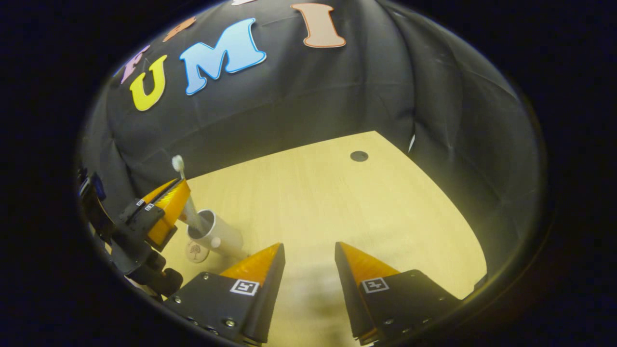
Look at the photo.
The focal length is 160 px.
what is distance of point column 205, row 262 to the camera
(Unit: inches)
approximately 9.7 in
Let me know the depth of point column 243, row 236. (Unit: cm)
approximately 30.1 cm
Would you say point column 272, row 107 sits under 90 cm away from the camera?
yes
